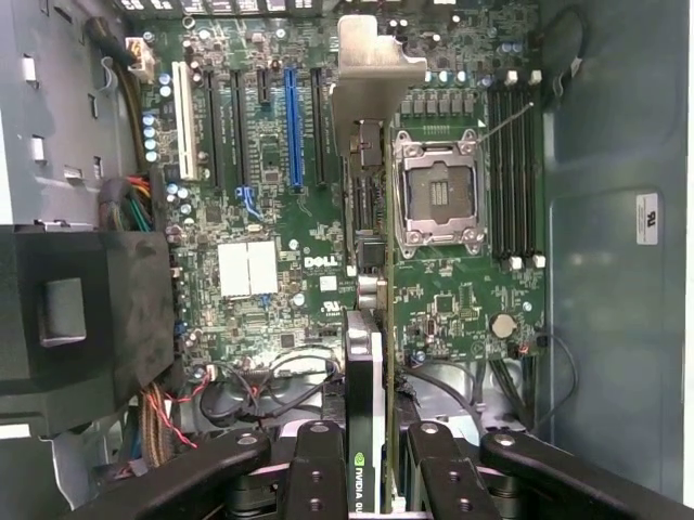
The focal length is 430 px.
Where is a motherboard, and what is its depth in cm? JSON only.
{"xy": [272, 272], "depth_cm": 33.8}
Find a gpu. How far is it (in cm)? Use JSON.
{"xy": [368, 359], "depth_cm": 13.1}
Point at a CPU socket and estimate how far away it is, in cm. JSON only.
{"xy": [439, 194], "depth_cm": 34.9}
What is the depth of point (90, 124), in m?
0.264
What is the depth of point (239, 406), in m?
0.338
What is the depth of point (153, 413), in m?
0.272
